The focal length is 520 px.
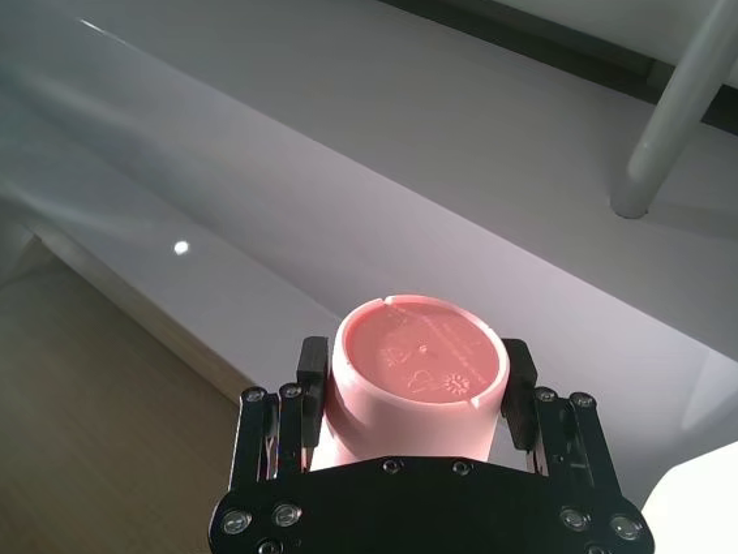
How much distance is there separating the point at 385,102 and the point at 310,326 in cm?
55.5

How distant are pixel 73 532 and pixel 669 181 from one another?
1.164m

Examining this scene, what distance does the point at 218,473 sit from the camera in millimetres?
1027

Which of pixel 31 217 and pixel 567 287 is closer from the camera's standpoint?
pixel 567 287

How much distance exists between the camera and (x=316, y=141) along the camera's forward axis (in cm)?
77.2

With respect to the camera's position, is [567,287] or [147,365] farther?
[147,365]

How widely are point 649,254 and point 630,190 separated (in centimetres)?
8.3

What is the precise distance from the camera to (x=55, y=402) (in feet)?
3.679

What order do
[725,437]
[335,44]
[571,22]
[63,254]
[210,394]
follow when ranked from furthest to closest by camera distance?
[63,254]
[210,394]
[335,44]
[571,22]
[725,437]

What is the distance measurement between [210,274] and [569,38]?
93.3 cm

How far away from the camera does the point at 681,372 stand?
0.593 metres

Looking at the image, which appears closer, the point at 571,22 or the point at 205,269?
the point at 571,22

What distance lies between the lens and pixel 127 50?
97.4cm

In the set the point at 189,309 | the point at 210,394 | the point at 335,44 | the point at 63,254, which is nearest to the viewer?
the point at 335,44

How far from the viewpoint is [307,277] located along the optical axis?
1.149 m

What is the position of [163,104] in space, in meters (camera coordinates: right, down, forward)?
(-0.403, -0.337, 1.021)

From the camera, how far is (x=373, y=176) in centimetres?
73.5

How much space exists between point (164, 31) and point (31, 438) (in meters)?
0.863

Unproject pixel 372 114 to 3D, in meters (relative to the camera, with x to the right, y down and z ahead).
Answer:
(0.005, -0.252, 0.805)

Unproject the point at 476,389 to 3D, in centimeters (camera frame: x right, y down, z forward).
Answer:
(3.1, 3.2, 14.6)

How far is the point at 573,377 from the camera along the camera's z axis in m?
0.747

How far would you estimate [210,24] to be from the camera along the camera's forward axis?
3.240 ft

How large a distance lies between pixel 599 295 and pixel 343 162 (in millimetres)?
396
